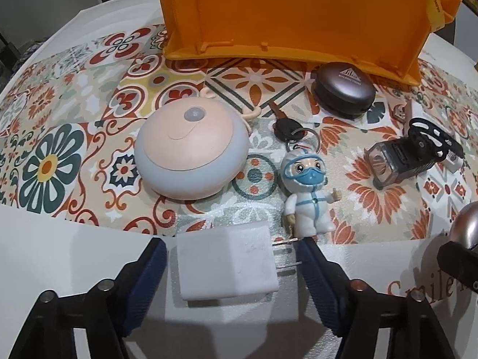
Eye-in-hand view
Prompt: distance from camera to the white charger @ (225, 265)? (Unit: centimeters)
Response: 9.8

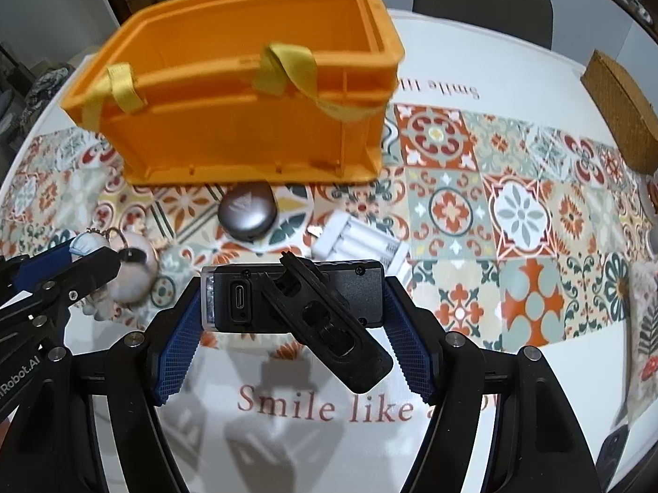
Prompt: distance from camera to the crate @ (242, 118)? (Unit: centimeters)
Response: 21.7

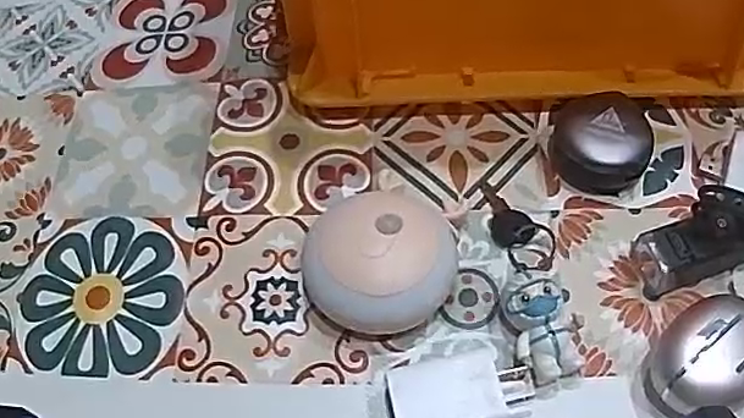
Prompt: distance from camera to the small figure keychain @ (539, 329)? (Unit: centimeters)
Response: 32.3

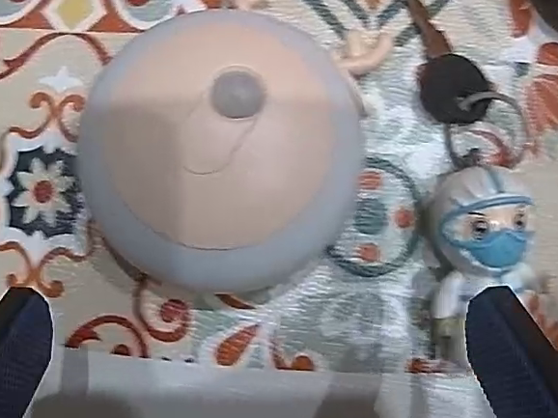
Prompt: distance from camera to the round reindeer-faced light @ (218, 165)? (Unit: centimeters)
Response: 13.1

